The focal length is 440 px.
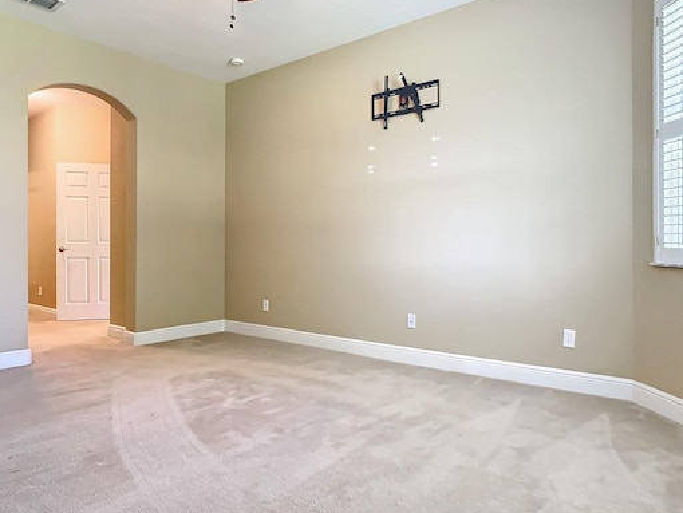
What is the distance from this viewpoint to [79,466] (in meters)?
2.07

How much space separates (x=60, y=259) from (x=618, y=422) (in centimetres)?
676

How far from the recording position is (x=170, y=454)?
7.10ft

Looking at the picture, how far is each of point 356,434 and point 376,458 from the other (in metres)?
0.28

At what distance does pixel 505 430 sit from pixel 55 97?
22.4ft

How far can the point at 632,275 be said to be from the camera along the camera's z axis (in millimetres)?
2667

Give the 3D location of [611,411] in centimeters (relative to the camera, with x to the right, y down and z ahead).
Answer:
(162, 93, 254)

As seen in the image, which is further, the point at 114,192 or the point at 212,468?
the point at 114,192

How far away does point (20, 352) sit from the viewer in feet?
12.9

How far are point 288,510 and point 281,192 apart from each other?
350 cm

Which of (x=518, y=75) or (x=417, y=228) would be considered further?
(x=417, y=228)

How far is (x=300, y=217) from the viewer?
458 centimetres

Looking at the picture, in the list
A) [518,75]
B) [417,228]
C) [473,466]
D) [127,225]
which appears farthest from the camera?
[127,225]

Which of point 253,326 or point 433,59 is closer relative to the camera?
point 433,59

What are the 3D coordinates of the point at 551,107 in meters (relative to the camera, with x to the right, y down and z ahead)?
(1.47, -1.04, 2.97)

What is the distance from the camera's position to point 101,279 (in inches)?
257

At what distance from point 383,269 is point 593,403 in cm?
192

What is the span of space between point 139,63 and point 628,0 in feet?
14.1

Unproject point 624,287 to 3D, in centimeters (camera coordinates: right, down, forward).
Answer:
(182, 20, 271)

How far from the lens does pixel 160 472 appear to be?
200 cm

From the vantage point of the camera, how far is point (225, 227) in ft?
17.6

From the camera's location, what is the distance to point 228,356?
4.06m

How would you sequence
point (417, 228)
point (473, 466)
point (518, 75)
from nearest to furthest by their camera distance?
point (473, 466), point (518, 75), point (417, 228)
